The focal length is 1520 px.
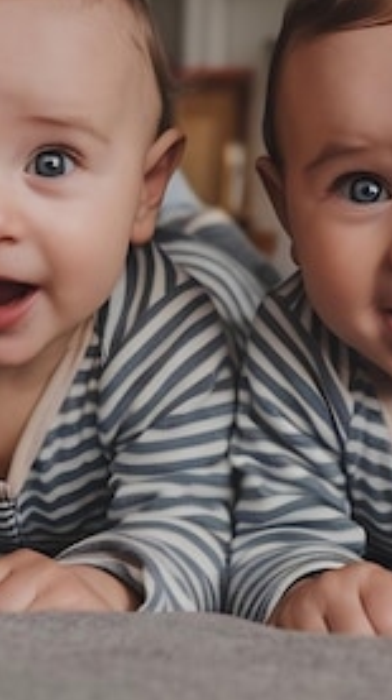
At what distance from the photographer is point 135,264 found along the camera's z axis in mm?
907

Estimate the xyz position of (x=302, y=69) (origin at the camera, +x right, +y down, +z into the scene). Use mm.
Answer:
(52, -138, 743)

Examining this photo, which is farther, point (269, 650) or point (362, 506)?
point (362, 506)

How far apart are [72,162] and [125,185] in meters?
0.04

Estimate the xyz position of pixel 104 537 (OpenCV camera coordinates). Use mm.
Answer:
(-47, 97, 805)

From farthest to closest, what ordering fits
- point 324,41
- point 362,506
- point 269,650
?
point 362,506 → point 324,41 → point 269,650

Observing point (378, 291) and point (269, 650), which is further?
point (378, 291)

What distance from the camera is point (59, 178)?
2.49 feet

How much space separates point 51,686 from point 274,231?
3.27 metres

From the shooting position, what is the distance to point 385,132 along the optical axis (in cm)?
70

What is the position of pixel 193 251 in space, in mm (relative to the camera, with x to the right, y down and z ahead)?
(-2, -75, 1162)

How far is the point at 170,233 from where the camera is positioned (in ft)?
4.15

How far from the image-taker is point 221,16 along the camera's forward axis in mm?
4227

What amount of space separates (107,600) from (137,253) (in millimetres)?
240

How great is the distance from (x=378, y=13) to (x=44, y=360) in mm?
283

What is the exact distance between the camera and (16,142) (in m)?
0.74

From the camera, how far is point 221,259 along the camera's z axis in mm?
1177

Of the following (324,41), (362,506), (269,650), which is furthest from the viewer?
(362,506)

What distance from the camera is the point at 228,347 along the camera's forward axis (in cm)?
88

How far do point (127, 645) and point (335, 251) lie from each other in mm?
254

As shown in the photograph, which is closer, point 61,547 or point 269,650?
point 269,650

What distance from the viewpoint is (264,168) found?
815 mm

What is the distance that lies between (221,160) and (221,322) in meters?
3.13
